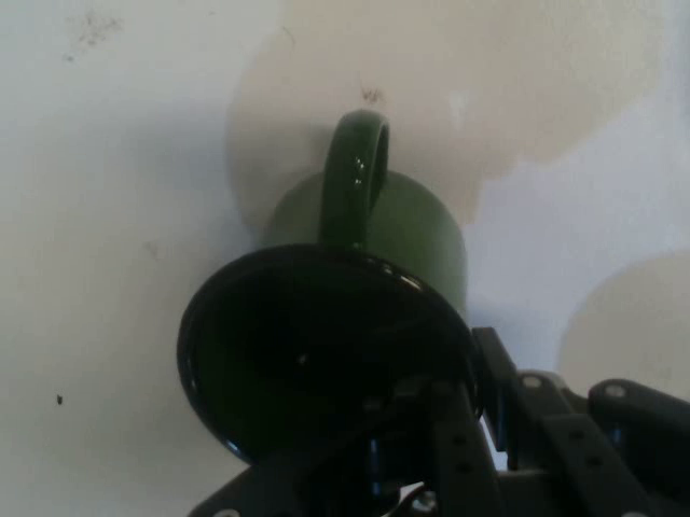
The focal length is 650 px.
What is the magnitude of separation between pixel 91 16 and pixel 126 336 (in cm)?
13.0

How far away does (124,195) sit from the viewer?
267 mm

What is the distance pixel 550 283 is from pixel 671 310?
0.148 ft

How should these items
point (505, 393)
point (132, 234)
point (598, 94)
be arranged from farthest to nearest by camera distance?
point (132, 234)
point (598, 94)
point (505, 393)

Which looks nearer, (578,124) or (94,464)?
(578,124)

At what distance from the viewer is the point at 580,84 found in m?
0.233

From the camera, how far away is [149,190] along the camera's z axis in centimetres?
26.5

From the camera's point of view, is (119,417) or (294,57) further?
(119,417)

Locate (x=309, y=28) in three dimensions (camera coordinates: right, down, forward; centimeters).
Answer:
(-1.3, -8.5, 24.1)

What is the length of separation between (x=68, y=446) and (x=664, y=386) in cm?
25.7

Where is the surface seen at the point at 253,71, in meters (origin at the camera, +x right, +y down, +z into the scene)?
(-0.035, -0.071, 0.248)

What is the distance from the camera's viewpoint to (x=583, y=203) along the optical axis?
243 mm

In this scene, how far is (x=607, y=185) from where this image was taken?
240 mm

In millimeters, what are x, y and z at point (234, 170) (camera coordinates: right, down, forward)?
(-44, -35, 258)

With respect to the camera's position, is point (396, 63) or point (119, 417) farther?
point (119, 417)

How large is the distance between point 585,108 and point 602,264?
0.058 metres

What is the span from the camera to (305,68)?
0.245 metres

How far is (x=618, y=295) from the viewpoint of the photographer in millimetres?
249

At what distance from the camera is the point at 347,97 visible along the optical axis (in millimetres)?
245

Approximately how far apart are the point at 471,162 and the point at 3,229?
19.6cm

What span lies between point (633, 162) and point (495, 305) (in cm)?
7.2

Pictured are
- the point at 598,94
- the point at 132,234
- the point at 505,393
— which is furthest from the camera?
the point at 132,234

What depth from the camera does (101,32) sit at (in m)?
0.252
